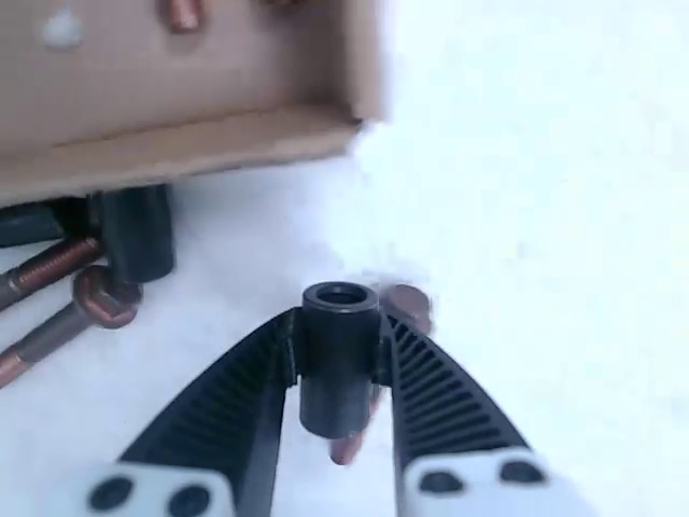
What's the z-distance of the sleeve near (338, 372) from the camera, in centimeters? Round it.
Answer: ~12 cm
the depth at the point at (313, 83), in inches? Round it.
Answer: ~5 in
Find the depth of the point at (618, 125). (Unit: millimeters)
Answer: ~130 mm
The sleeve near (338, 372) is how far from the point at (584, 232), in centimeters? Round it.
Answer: ~8 cm
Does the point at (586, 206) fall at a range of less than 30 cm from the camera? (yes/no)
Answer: Yes
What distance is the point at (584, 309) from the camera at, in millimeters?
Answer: ~156 mm
